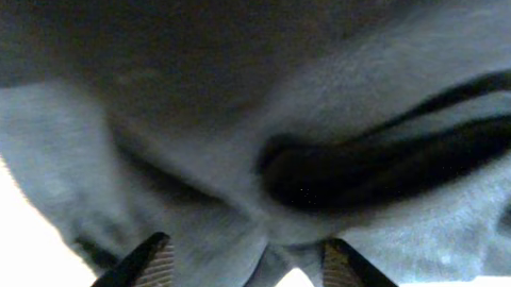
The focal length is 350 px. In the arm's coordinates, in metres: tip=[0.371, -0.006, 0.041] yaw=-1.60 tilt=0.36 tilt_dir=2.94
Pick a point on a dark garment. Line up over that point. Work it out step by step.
Dark garment: pixel (260, 98)
Going straight down, the gripper lands at: (252, 171)
Gap right in the picture: about 0.002 m
Gap up in the picture: about 0.028 m
Picture right, in the arm's axes = (cos(yaw), sin(yaw)) = (cos(-1.60), sin(-1.60)) = (-0.029, -1.000)
Picture up, in the arm's axes = (-sin(yaw), cos(yaw)) = (1.000, -0.029)
Move = gap right * picture right + gap up * picture up = 0.002 * (-0.029, -1.000) + 0.028 * (1.000, -0.029) = (0.028, -0.003) m
New position = tip + move = (0.371, -0.006) + (0.028, -0.003) = (0.399, -0.009) m
Length of the move = sqrt(0.028^2 + (-0.003)^2) = 0.028 m
Lined up already (within 0.02 m)? 0.028 >= 0.02, so no
